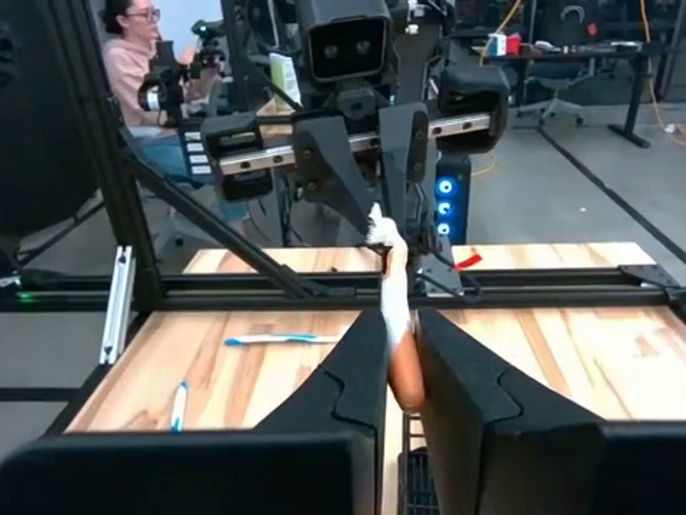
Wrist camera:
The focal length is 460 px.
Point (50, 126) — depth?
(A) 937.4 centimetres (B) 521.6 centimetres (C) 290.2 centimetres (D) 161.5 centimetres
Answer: C
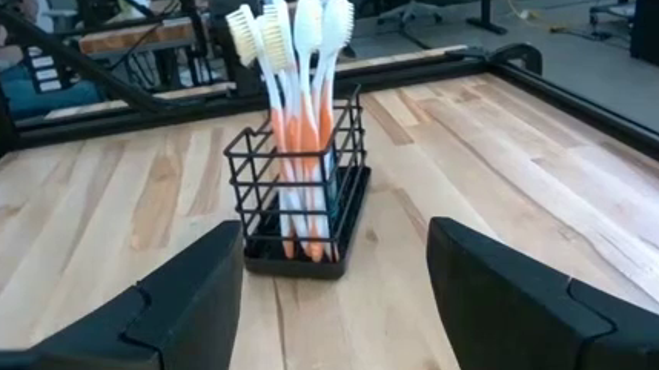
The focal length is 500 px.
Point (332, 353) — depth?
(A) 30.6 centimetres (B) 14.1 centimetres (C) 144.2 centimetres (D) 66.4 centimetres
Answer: A
